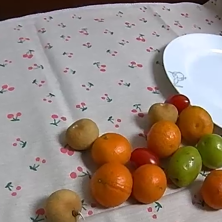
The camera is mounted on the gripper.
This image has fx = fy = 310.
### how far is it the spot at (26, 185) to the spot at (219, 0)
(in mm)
about 470mm

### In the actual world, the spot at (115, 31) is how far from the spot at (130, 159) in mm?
about 224mm

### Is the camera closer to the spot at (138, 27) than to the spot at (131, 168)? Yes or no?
no

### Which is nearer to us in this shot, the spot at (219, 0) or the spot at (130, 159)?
the spot at (130, 159)

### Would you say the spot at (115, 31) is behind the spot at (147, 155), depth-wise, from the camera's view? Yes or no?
yes

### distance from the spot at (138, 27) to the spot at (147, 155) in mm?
about 245mm

